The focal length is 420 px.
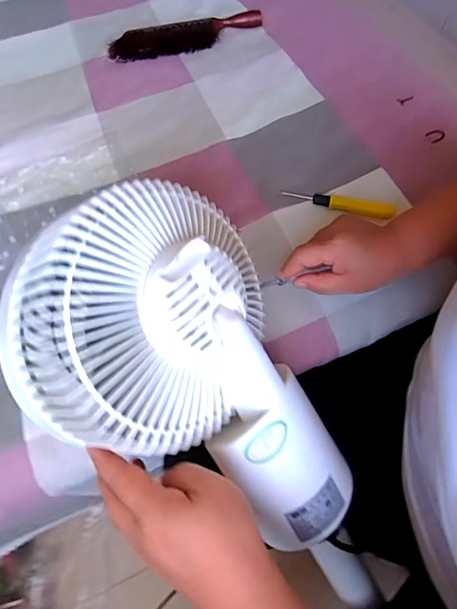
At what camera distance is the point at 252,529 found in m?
0.32

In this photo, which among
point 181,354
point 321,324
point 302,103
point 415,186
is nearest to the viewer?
point 181,354

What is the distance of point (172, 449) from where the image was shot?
14.08 inches

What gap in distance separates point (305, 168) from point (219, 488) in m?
0.40

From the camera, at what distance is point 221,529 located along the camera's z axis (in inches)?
12.16

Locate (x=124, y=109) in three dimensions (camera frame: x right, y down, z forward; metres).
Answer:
(-0.165, -0.314, 0.620)

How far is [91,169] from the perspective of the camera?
58.3cm

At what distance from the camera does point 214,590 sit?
11.90 inches

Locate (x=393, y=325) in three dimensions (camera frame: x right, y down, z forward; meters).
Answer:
(0.188, 0.016, 0.491)

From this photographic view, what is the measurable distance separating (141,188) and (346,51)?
449 mm

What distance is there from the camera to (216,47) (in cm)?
65.7

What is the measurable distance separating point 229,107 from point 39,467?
515 millimetres

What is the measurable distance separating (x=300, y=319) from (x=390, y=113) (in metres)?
0.34

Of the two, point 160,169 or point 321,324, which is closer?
point 321,324

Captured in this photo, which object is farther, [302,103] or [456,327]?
[302,103]

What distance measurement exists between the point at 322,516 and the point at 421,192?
381 mm

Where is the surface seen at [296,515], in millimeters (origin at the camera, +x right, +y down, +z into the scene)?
(54, 153, 379)

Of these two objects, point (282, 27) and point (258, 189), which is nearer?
point (258, 189)

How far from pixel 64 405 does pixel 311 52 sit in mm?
610

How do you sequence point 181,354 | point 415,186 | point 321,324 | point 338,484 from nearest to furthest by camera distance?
1. point 181,354
2. point 338,484
3. point 321,324
4. point 415,186

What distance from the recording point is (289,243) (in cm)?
51.3

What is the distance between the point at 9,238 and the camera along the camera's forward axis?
542mm

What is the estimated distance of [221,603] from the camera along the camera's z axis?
0.985 feet
